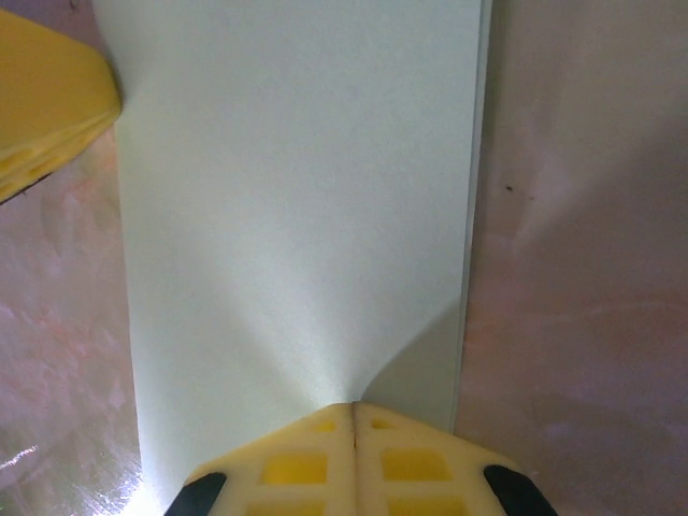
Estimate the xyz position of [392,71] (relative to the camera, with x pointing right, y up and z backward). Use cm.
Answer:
(0.8, 3.2, -7.1)

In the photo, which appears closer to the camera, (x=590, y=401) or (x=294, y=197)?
(x=590, y=401)

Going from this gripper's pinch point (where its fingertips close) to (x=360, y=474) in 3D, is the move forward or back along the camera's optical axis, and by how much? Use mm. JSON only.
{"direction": "back", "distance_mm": 31}

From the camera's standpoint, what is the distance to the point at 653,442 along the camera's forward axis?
65mm

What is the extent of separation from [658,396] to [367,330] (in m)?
0.05

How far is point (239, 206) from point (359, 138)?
3.5cm

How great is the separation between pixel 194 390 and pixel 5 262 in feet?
0.38

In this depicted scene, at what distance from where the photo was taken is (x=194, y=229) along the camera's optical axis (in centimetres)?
10.8

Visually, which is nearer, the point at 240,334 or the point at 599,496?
the point at 599,496

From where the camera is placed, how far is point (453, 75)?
6.7cm

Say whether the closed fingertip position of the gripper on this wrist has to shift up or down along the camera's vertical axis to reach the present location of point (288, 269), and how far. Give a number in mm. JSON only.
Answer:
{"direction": "up", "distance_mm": 34}

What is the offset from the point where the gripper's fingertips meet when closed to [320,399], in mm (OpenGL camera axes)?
(-8, 3, -6)

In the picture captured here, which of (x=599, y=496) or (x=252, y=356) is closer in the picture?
(x=599, y=496)

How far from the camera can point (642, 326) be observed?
0.06m

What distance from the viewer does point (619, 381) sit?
65 mm

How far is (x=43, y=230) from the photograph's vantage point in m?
0.15

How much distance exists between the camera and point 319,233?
3.45 inches

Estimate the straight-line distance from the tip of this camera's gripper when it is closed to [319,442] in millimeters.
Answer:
22

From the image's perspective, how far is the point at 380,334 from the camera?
0.282 feet

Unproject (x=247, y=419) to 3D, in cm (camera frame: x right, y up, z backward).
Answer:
(-2.8, -4.5, -11.6)

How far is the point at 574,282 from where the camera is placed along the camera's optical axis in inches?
2.55

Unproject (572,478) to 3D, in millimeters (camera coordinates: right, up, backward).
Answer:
(40, -39, -73)

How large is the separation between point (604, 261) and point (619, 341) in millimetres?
13

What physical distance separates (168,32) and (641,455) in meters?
0.12

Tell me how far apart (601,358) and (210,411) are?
0.342 ft
